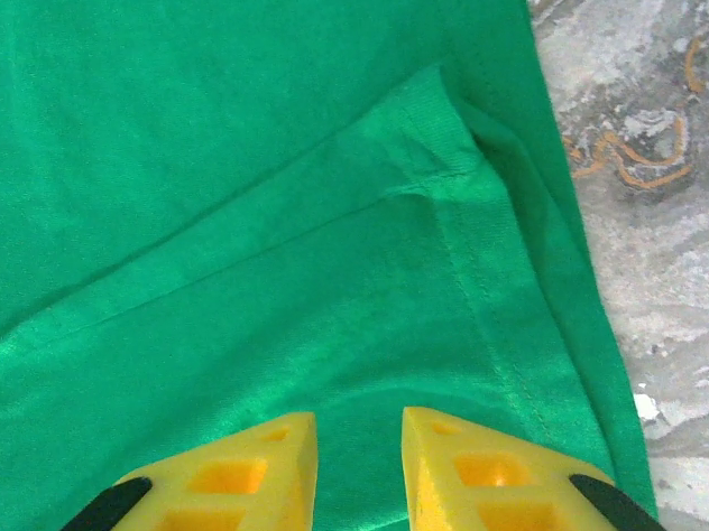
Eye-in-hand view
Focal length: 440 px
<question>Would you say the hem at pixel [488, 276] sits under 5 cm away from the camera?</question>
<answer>No.</answer>
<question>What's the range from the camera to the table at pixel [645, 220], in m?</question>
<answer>0.119 m, roughly.</answer>
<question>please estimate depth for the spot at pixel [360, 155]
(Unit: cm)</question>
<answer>It's roughly 13.2 cm from the lens.</answer>
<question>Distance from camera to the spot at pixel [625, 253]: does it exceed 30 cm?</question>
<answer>No.</answer>
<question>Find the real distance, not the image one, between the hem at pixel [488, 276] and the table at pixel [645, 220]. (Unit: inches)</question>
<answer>It's about 1.7 in.</answer>
